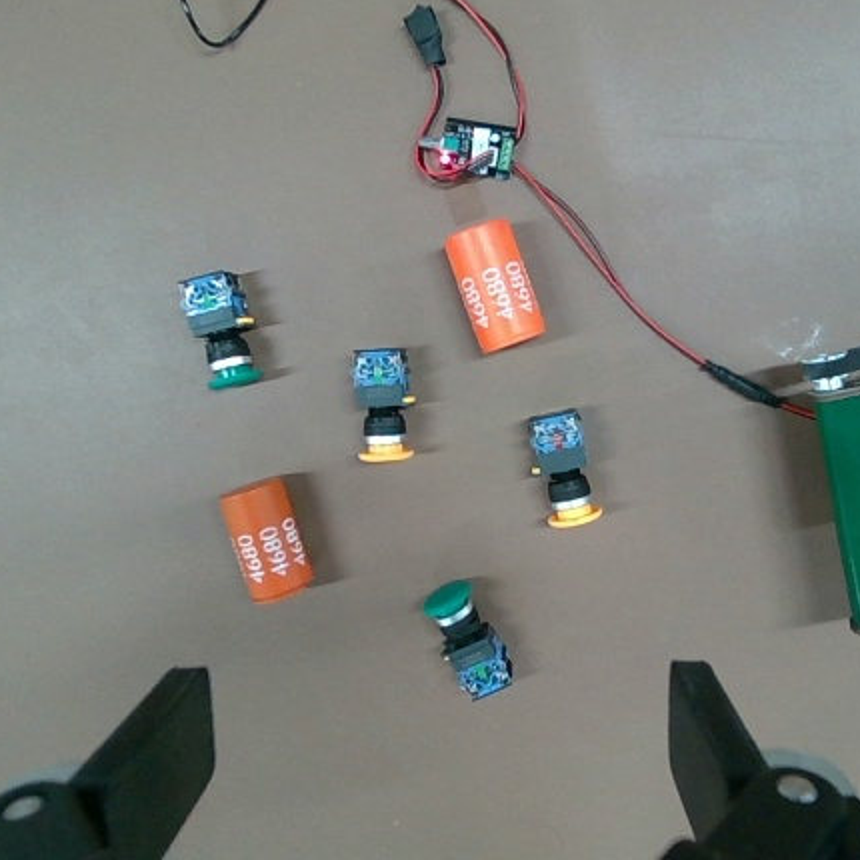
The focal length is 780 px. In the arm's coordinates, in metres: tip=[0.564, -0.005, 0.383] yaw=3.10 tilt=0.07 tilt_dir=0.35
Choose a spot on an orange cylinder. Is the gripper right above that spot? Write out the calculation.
Orange cylinder: pixel (485, 259)
Going straight down, the gripper lands at: (516, 412)
Offset right in the image ≈ -0.016 m
Offset up in the image ≈ 0.106 m
Image right, in the arm's axes = (cos(yaw), sin(yaw)) = (cos(3.10), sin(3.10)) = (-0.999, 0.042)
Image up, in the arm's axes = (-sin(yaw), cos(yaw)) = (-0.042, -0.999)
Move = offset right · image right + offset up · image up = -0.016 · (-0.999, 0.042) + 0.106 · (-0.042, -0.999) = (0.012, -0.107) m
Goal = tip + move = (0.564, -0.005) + (0.012, -0.107) = (0.576, -0.112) m
Distance to move = √(0.012² + (-0.107)²) = 0.108 m
Lined up (within 0.02 m)? 0.108 ≥ 0.02, so no
